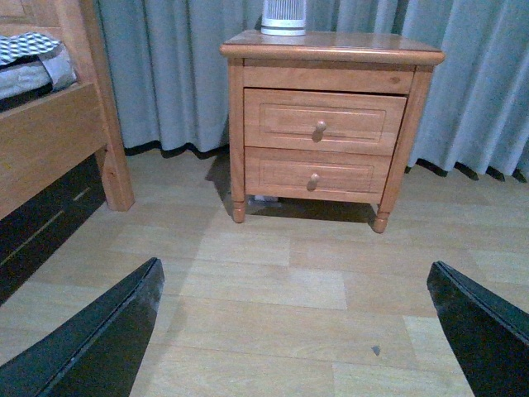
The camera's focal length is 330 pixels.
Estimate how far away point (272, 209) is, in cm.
104.9
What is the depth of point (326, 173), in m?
0.843
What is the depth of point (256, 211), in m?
1.036
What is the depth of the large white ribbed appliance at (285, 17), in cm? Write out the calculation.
Actual size ≈ 11.0 cm
Opposite edges: (262, 17), (305, 17)
Apparent size = 305 - 262 = 43 px
Depth = focal length * actual size / apparent size = 330 * 11.0 / 43 = 84.4 cm
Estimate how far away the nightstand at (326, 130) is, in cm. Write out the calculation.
Actual size ≈ 43.4 cm
Opposite edges: (230, 126), (414, 135)
Apparent size = sqrt((414 - 230)^2 + (135 - 126)^2) = 184 px
Depth = focal length * actual size / apparent size = 330 * 43.4 / 184 = 77.8 cm
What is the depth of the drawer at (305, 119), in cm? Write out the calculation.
Actual size ≈ 36.2 cm
Opposite edges: (245, 116), (399, 126)
Apparent size = sqrt((399 - 245)^2 + (126 - 116)^2) = 154 px
Depth = focal length * actual size / apparent size = 330 * 36.2 / 154 = 77.6 cm
